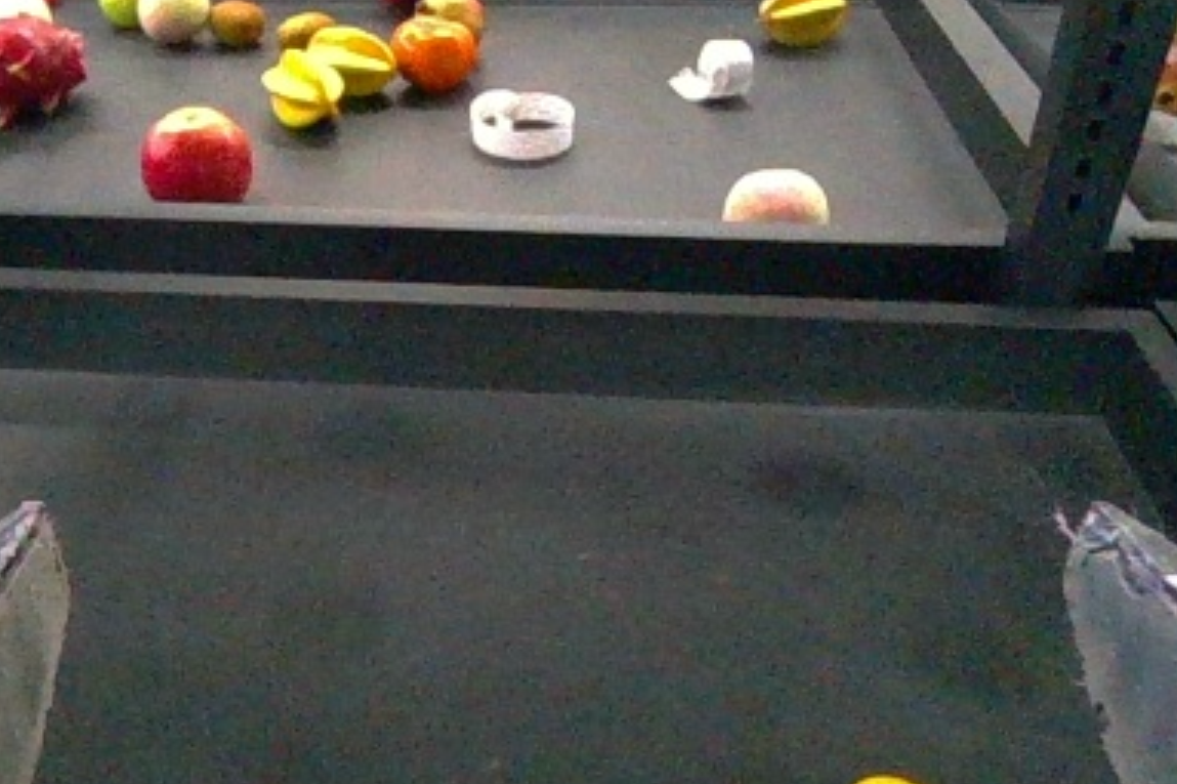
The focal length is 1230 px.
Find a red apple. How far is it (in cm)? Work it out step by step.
Position in the image: (195, 149)
Edges: (142, 153), (250, 153)
Size in pixels = 250 - 142 = 108 px
True size ≈ 9.1 cm
Distance from the camera = focal length * true size / size in pixels = 1230 * 9.1 / 108 = 103.6 cm
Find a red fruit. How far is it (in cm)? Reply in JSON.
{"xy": [16, 66], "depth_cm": 121.4}
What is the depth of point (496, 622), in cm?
66.1
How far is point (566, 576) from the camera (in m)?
0.688
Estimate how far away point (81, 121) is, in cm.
122.8
